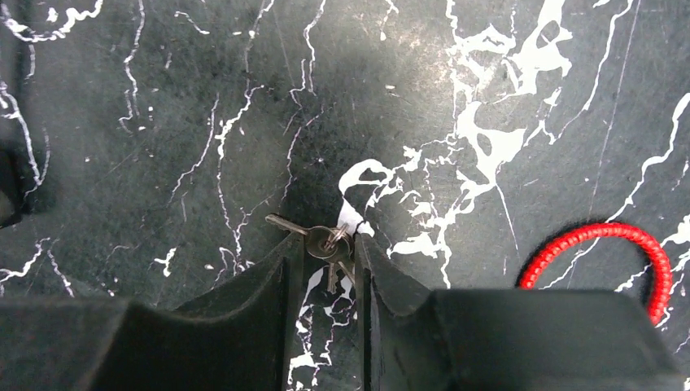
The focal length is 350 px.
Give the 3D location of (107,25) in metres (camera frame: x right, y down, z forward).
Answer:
(-0.088, -0.064, 0.130)

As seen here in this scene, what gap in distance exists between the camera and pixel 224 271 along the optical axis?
0.162 meters

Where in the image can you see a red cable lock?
(605, 248)

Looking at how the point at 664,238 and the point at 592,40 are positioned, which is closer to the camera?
the point at 592,40

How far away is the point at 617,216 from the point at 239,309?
0.506ft

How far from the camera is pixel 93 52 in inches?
5.24

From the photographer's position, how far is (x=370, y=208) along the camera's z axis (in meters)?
0.148

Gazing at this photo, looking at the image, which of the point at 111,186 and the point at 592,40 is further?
the point at 111,186

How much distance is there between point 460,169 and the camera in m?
0.141

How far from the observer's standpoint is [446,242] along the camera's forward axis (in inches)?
5.97

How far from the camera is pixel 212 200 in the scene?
5.93 inches

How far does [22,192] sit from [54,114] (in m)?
0.041

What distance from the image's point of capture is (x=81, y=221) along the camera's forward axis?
15.7 cm

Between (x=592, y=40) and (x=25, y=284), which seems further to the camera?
(x=25, y=284)

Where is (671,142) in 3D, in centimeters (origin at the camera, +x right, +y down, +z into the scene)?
(12.5, -2.2, 13.4)

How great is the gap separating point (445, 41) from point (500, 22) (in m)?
0.020

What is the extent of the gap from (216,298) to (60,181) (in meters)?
0.123

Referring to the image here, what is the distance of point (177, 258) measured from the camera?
161mm
